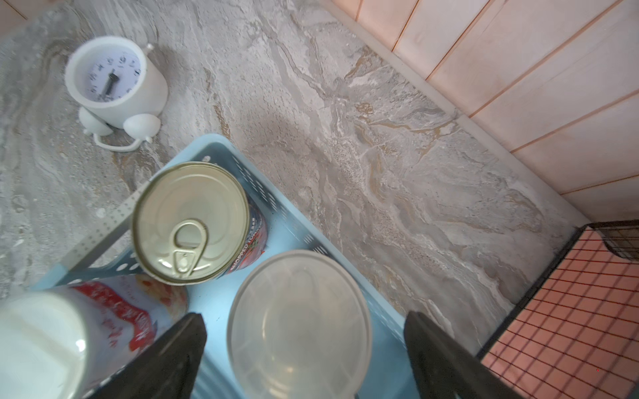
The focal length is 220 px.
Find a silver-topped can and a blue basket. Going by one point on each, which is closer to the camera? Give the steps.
Silver-topped can: pixel (198, 229), depth ≈ 14.5 cm
Blue basket: pixel (389, 381), depth ≈ 22.3 cm
Comparison: 14.5 < 22.3
Closer: silver-topped can
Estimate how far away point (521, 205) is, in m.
0.269
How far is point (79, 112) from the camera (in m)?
0.260
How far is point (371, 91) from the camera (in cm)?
29.9
